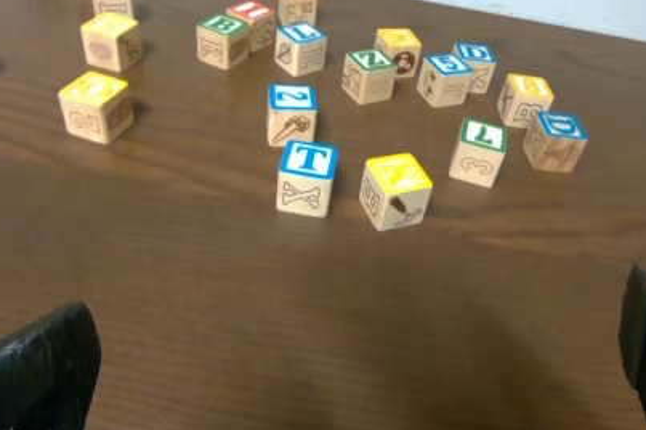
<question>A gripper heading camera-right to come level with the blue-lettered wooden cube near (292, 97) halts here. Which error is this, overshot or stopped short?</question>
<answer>overshot</answer>
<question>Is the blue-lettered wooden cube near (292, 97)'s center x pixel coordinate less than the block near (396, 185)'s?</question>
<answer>yes</answer>
